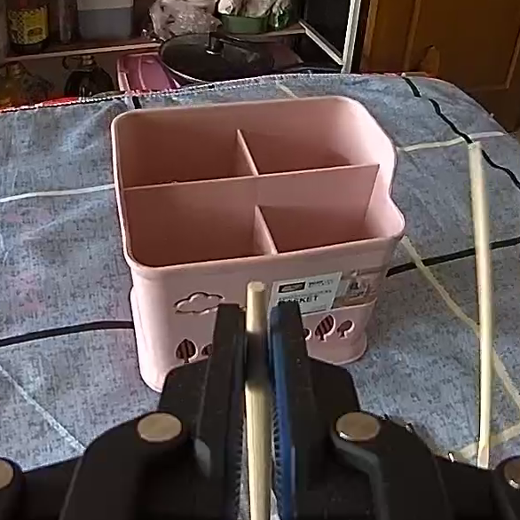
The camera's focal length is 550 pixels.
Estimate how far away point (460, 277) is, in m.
0.40
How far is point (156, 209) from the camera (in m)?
0.29
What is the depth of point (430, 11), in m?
1.57
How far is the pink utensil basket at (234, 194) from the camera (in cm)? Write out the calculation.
Actual span: about 15.4 cm
Edge pixels: (125, 253), (402, 217)
Apparent span = sqrt((402 - 125)^2 + (253 - 217)^2) = 279 px
Distance from the camera = focal length * actual span / apparent span = 550 * 15.4 / 279 = 30.4 cm
